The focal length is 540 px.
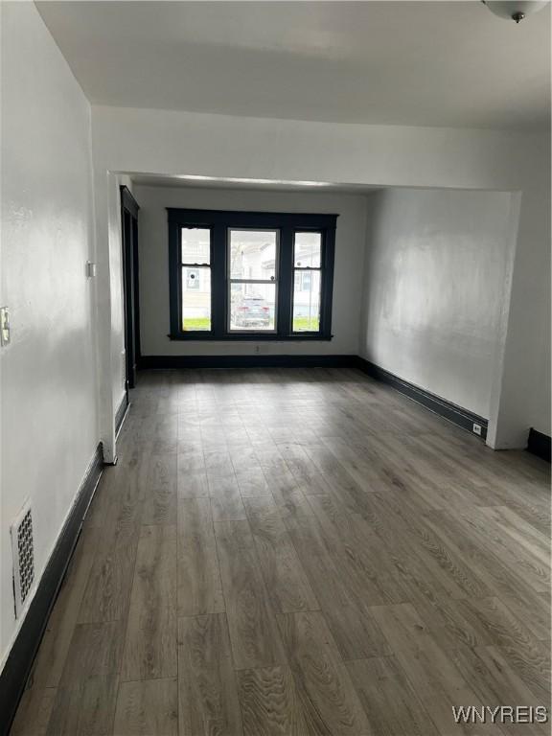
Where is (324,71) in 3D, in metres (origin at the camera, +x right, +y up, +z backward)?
(0.26, 1.59, -2.90)

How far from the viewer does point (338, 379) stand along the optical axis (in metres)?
7.54

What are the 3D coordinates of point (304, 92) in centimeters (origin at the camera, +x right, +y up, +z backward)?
(17, 165, -324)

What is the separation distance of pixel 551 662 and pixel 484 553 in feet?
2.67

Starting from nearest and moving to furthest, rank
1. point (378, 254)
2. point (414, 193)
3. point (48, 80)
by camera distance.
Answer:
point (48, 80) < point (414, 193) < point (378, 254)

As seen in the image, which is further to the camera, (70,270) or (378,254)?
(378,254)

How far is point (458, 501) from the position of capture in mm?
3529

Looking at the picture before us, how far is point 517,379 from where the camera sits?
14.7ft

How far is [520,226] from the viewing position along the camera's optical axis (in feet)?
14.0

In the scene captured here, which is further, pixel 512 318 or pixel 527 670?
pixel 512 318

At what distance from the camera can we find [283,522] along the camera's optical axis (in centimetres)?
316

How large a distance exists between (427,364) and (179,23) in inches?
176

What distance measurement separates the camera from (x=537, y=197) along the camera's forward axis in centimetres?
425

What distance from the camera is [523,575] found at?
268 centimetres

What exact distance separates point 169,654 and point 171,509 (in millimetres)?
1279

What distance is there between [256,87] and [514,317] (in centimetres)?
270

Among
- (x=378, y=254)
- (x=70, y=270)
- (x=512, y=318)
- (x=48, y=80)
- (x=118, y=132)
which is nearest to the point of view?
(x=48, y=80)

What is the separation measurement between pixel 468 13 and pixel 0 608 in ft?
9.23

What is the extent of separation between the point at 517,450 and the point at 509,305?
123cm

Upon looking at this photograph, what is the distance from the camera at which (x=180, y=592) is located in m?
2.46

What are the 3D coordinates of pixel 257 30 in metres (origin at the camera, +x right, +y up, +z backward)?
(-0.08, 1.50, -2.40)

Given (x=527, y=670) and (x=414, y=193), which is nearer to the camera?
(x=527, y=670)

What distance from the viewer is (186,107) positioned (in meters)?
3.62
